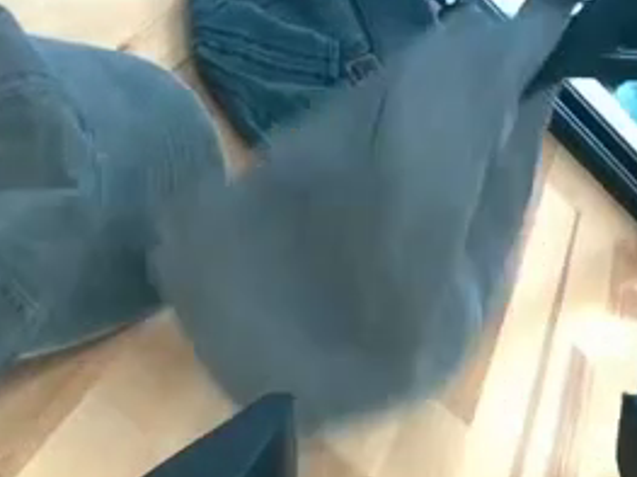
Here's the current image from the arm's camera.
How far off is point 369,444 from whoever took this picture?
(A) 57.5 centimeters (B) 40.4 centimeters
B
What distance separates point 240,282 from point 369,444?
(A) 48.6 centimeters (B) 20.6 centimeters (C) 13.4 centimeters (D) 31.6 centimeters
C
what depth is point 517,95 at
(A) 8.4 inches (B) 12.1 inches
B
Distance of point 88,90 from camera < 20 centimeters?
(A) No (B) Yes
A
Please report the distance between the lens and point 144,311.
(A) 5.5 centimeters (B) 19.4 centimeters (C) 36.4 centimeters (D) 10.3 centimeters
C
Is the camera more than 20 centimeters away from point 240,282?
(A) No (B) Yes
B
